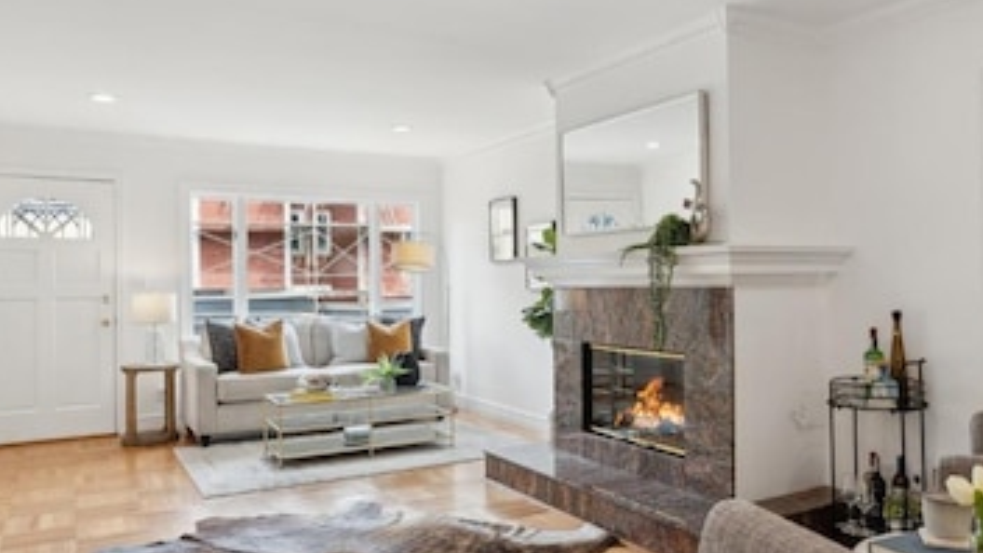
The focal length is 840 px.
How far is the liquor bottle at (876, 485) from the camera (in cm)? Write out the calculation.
Edge pixels: (876, 451), (875, 530)
True span ≈ 33.2 cm
Span in the image = sqrt((876 - 875)^2 + (530 - 451)^2) = 79 px
Distance from the camera = focal length * true span / span in the image = 840 * 33.2 / 79 = 353.0 cm
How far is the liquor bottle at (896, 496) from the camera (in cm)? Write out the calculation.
Edge pixels: (900, 454), (900, 530)
True span ≈ 30.9 cm
Span in the image = 530 - 454 = 76 px
Distance from the camera = focal length * true span / span in the image = 840 * 30.9 / 76 = 341.5 cm
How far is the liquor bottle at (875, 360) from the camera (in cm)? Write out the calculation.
Edge pixels: (870, 326), (873, 394)
True span ≈ 29.1 cm
Span in the image = sqrt((873 - 870)^2 + (394 - 326)^2) = 68 px
Distance from the camera = focal length * true span / span in the image = 840 * 29.1 / 68 = 359.5 cm
